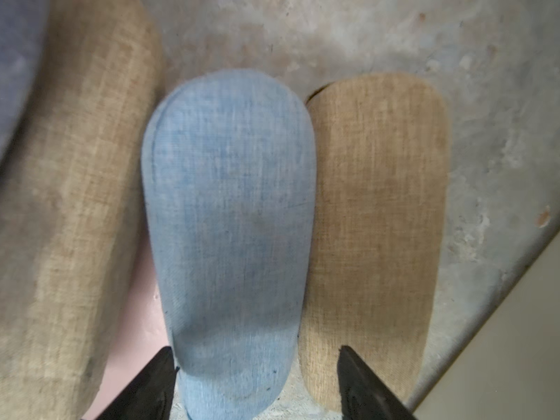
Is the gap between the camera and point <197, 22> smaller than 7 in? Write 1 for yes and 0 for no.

1

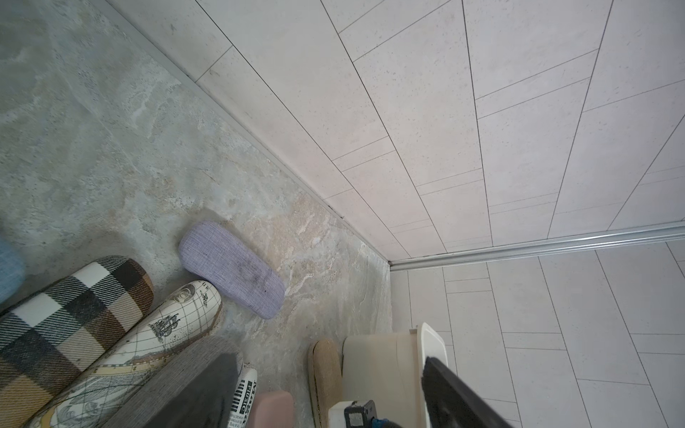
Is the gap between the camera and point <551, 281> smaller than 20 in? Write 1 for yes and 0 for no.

0

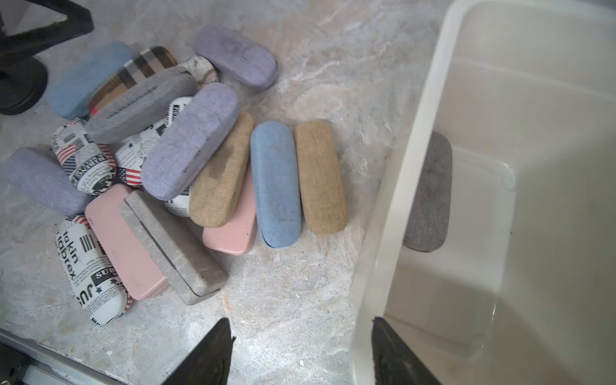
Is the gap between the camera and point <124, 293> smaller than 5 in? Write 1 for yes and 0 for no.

0

